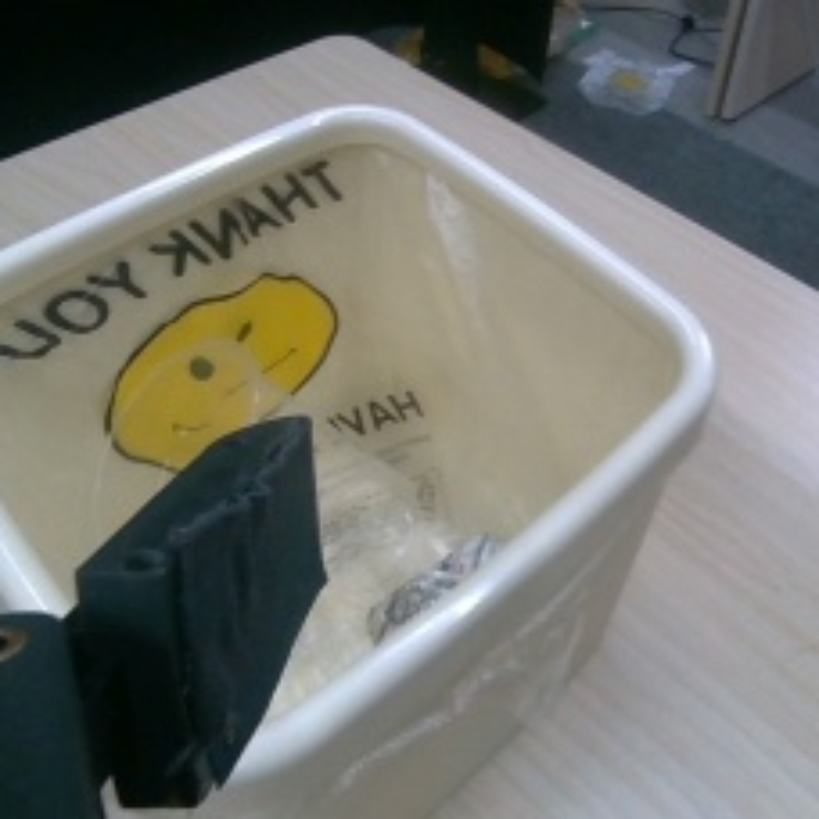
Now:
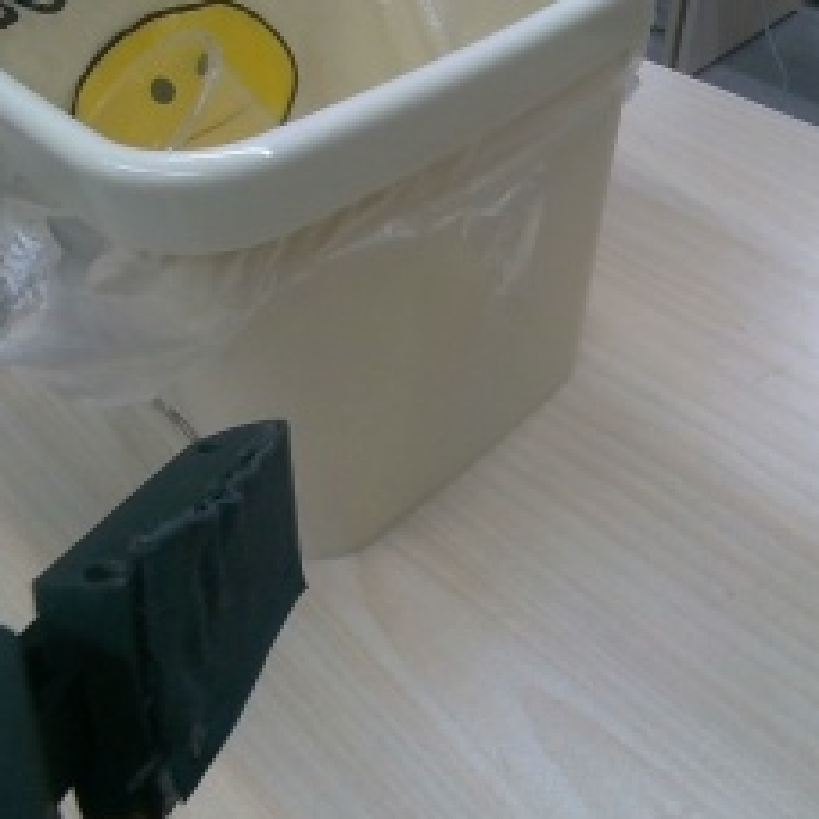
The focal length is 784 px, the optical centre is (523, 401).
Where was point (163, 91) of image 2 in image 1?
[201, 368]
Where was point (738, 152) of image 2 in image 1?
[783, 352]
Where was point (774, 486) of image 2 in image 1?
[798, 799]
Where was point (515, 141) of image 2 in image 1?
[556, 587]
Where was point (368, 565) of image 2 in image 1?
out of view
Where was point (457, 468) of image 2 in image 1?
[479, 763]
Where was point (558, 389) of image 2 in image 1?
[584, 662]
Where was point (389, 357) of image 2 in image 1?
[416, 757]
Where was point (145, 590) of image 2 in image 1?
on the gripper
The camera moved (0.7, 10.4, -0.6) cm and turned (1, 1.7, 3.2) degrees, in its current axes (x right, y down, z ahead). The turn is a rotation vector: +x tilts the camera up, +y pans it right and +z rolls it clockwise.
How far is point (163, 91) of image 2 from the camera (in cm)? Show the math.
Same point in image 1: (201, 368)
Lens distortion: small
With the camera's turn undone = (201, 368) rotated by (-1, -1.7, -3.2) degrees = (173, 400)
Disparity in y = 400 − 91 = 309 px
Pixels from centre = 400 − 401 = -1 px
Depth = (focal length × move down − pixels from centre × move ahead) ÷ disparity = (784 × 10.4 − (-1) × (-0.6)) ÷ 309 = (8153.6 − 0.6) ÷ 309 = 8153 ÷ 309 = 26.4 cm
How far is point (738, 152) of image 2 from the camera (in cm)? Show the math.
Same point in image 1: (783, 352)
Lens distortion: small
With the camera's turn undone = (783, 352) rotated by (-1, -1.7, -3.2) degrees = (754, 352)
Disparity in y = 352 − 152 = 200 px
Pixels from centre = 352 − 401 = -49 px
Depth = (focal length × move down − pixels from centre × move ahead) ÷ disparity = (784 × 10.4 − (-49) × (-0.6)) ÷ 200 = (8153.6 − 29.4) ÷ 200 = 8124.2 ÷ 200 = 40.6 cm
